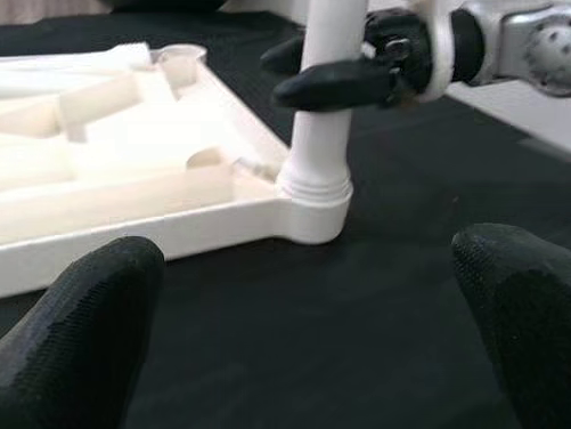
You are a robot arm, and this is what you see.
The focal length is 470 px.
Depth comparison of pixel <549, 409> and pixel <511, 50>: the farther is pixel <511, 50>.
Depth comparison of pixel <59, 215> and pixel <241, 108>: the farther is pixel <241, 108>.
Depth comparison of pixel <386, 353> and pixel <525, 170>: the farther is pixel <525, 170>.
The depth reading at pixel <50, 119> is 40.6 centimeters.
